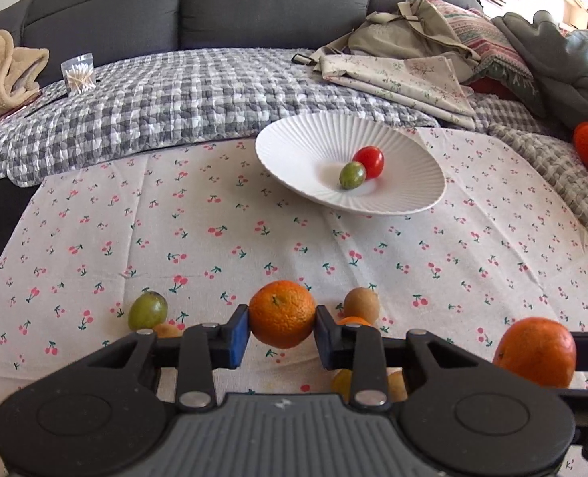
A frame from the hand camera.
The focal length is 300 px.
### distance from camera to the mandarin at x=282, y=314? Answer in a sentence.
The mandarin at x=282, y=314 is at a depth of 5.3 inches.

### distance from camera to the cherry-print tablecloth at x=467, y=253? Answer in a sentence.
The cherry-print tablecloth at x=467, y=253 is at a depth of 10.7 inches.

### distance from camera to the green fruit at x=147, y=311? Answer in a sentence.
The green fruit at x=147, y=311 is at a depth of 7.3 inches.

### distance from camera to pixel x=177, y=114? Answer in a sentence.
Pixel x=177, y=114 is at a depth of 14.8 inches.

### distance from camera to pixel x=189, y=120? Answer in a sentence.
Pixel x=189, y=120 is at a depth of 14.8 inches.

